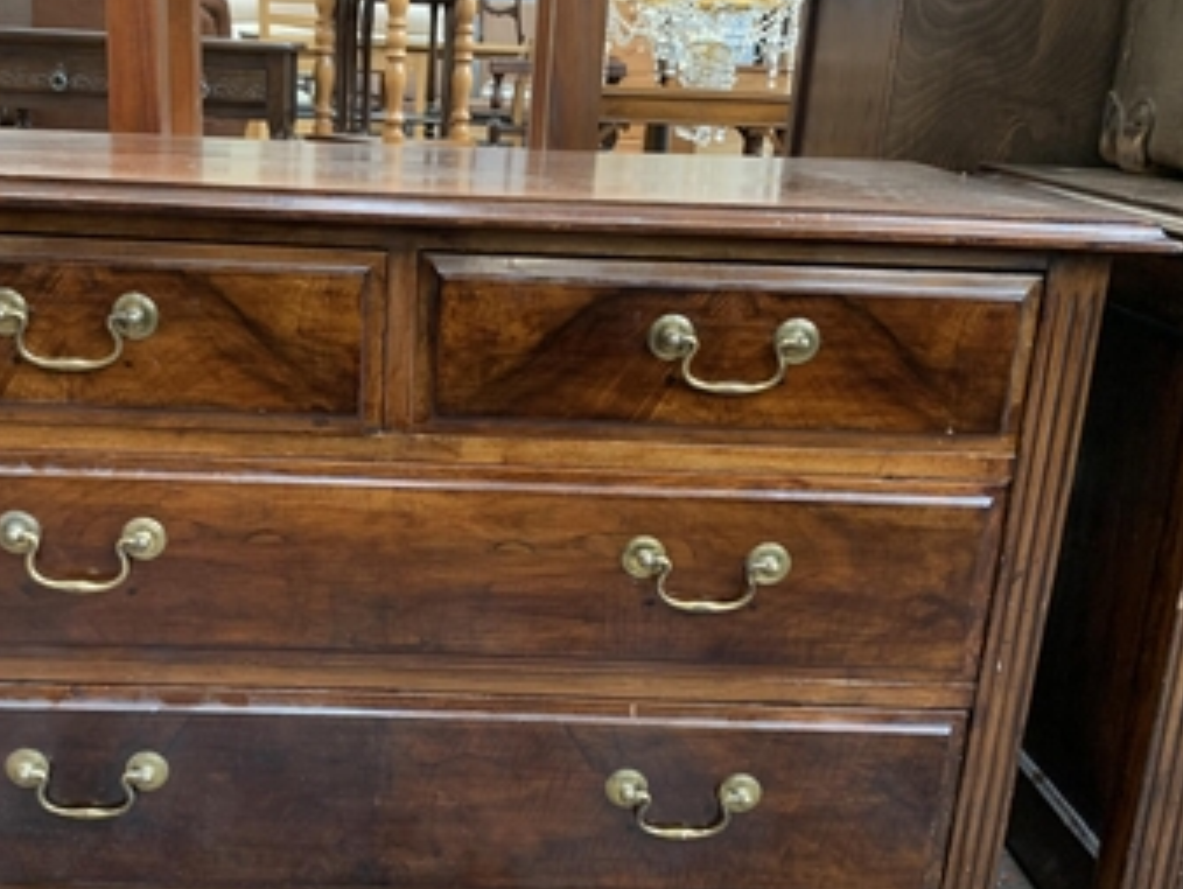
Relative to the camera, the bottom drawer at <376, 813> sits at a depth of 4.9 ft.
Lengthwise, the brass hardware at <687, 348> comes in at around 0.4 ft.
